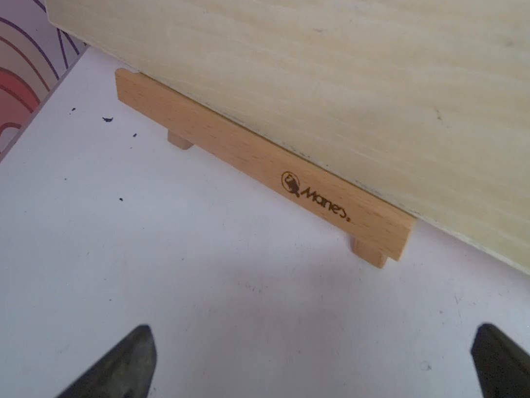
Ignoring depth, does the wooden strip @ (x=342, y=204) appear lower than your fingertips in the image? No.
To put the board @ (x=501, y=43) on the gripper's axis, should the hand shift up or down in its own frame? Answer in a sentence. It's up in the gripper's frame.
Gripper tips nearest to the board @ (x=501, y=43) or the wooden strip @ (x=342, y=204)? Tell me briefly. Should be the wooden strip.
